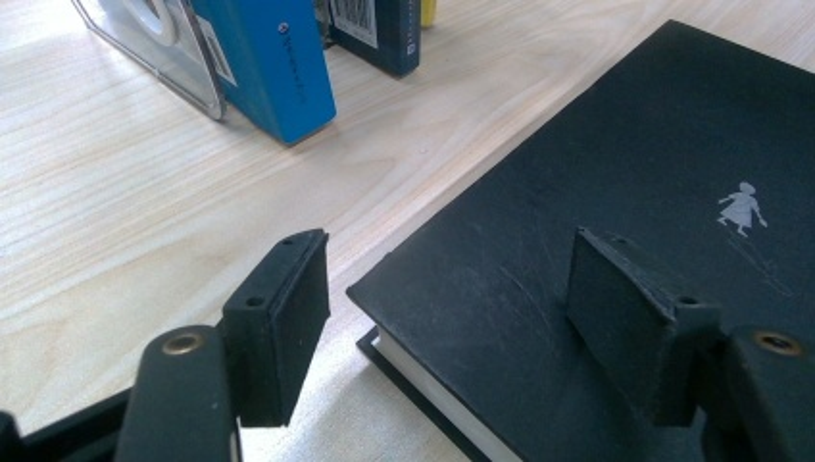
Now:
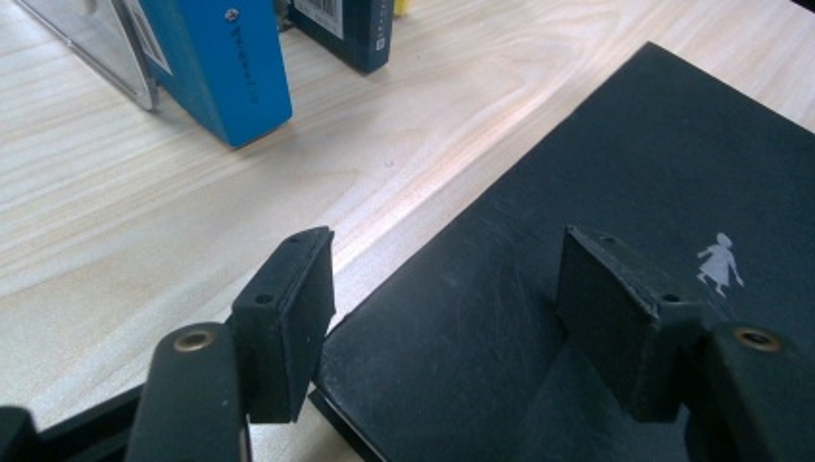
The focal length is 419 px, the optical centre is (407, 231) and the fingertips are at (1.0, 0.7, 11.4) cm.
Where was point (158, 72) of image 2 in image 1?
[226, 87]
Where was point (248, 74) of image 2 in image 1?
[298, 77]
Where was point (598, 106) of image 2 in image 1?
[616, 79]
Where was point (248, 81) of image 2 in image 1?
[298, 84]
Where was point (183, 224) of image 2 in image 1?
[249, 208]
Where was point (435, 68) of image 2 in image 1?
[463, 68]
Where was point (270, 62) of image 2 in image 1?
[315, 67]
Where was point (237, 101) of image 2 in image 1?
[289, 102]
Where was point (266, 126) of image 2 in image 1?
[314, 123]
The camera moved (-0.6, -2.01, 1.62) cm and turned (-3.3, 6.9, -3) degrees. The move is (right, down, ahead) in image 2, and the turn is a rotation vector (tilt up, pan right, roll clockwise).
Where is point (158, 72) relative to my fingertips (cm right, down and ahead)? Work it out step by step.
Match in image 1: (226, 87)
Lens distortion: small
Without the rotation = (226, 87) rotated by (3.3, -6.9, 3) degrees = (167, 38)
Parallax in y = 38 − 72 = -34 px
Pixels from centre = 38 − 231 = -193 px
Depth = (focal length × move down − pixels from centre × move ahead) / parallax = (419 × (-2.01) − (-193) × 1.62) / (-34) = (-842.19 − (-312.66)) / (-34) = -529.53 / (-34) = 15.6 cm
Right of the camera ≈ -9.4 cm
Down from the camera ≈ -6.0 cm
From the fingertips = (right, down, depth) − fingertips = (-9.4, -6.0, 15.6) − (1.0, 0.7, 11.4) = (-10.4, -6.7, 4.2) cm
Between the fingers? no
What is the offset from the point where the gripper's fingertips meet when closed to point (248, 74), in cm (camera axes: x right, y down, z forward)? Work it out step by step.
Match in image 1: (298, 77)
Lens distortion: small
Without the rotation = (298, 77) rotated by (3.3, -6.9, 3) degrees = (248, 35)
Parallax in y = 35 − 74 = -39 px
Pixels from centre = 35 − 231 = -196 px
Depth = (focal length × move down − pixels from centre × move ahead) / parallax = (419 × (-2.01) − (-196) × 1.62) / (-39) = (-842.19 − (-317.52)) / (-39) = -524.67 / (-39) = 13.5 cm
Right of the camera = (x − centre x) × depth / focal length = (248 − 407) × 13.5 / 419 = -5.1 cm
Down from the camera = (y − centre y) × depth / focal length = (74 − 231) × 13.5 / 419 = -5.1 cm
From the fingertips = (right, down, depth) − fingertips = (-5.1, -5.1, 13.5) − (1.0, 0.7, 11.4) = (-6.1, -5.8, 2.1) cm
Between the fingers? no
